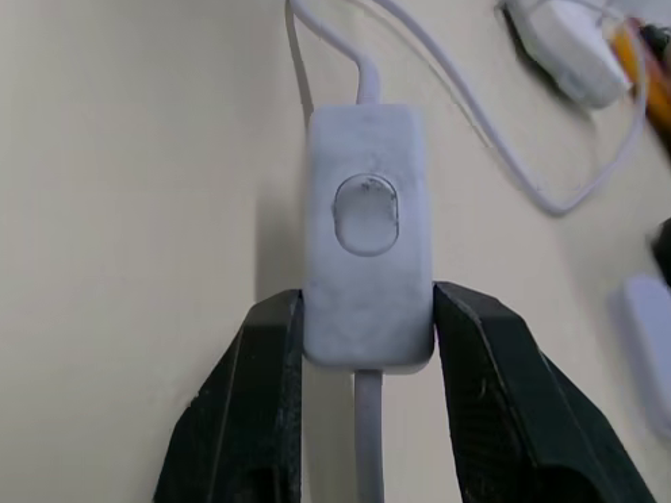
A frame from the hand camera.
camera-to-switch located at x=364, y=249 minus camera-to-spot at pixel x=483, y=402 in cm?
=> 2.6
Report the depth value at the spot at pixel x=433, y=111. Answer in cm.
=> 23.6
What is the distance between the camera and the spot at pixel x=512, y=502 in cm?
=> 6.3
